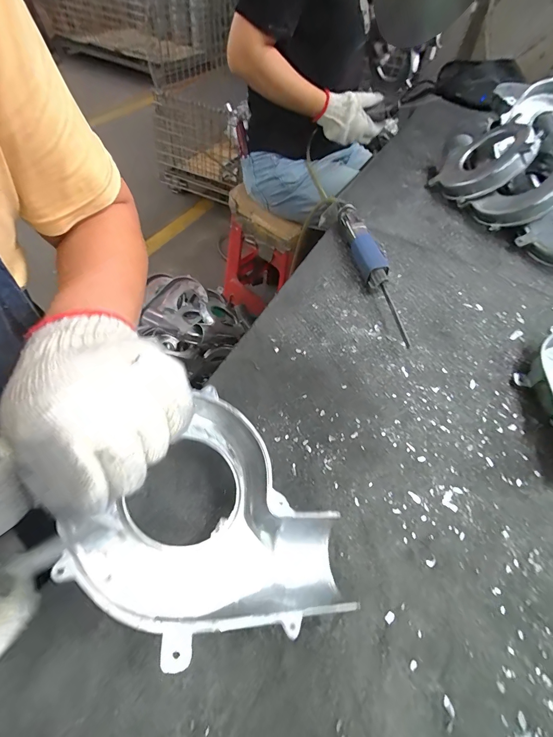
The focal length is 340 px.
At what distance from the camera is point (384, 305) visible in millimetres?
441

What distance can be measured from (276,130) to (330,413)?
2.490 ft

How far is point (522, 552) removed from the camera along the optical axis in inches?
11.18

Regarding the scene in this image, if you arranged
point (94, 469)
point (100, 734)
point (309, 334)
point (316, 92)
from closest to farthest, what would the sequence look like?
point (94, 469) → point (100, 734) → point (309, 334) → point (316, 92)

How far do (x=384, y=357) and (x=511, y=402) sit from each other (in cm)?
14.0

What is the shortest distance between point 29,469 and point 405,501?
27.7 cm

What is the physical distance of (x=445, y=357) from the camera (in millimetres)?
405

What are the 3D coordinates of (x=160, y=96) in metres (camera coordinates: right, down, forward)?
(-0.524, -1.232, 1.557)

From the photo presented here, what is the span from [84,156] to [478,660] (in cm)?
49.0

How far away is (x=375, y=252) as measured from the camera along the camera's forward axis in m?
0.461

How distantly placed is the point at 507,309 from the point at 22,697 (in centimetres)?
59.6

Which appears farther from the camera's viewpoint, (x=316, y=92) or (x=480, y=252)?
(x=316, y=92)

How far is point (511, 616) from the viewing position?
25.7cm

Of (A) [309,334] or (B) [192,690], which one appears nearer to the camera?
(B) [192,690]

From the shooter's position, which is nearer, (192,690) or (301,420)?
(192,690)

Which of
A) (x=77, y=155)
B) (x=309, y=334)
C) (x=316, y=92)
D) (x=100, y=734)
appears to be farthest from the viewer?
(x=316, y=92)

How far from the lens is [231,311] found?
0.985 m

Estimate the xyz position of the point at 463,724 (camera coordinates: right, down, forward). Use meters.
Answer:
(0.120, 0.228, 0.220)

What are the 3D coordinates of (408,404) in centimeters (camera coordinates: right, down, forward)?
(13.8, 3.8, 35.9)

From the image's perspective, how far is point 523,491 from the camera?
12.38 inches

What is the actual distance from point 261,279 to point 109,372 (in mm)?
1322

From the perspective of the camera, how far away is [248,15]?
656mm

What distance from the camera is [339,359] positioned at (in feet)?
1.273
